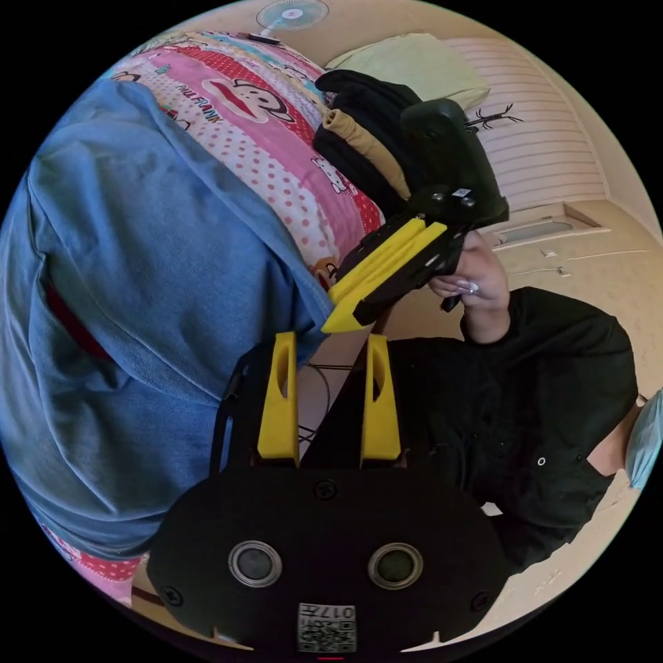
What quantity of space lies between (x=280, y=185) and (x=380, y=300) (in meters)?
0.23

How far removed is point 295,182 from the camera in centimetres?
21.9

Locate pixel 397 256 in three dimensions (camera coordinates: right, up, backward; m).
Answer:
(0.039, 0.051, -0.111)

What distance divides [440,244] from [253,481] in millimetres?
143

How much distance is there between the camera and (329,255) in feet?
0.80

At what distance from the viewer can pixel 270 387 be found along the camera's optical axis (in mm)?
85

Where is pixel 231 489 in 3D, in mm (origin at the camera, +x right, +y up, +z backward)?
(-31, -45, -43)

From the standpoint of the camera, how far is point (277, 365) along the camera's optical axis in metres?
0.10

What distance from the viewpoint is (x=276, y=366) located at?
95 millimetres

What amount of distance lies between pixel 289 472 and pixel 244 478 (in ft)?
0.05

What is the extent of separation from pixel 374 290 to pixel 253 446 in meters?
0.10

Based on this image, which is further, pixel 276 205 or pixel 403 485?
pixel 276 205

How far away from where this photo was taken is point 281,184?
20.4 cm

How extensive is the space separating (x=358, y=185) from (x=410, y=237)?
14.40 inches

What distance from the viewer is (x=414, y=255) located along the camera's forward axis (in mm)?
105

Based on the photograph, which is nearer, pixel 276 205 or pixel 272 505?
pixel 272 505

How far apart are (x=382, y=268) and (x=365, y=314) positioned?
3.0 centimetres

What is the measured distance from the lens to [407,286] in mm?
104

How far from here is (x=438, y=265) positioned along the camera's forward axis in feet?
0.33

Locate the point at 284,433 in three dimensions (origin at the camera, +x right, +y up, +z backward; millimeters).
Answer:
(-19, -35, -68)
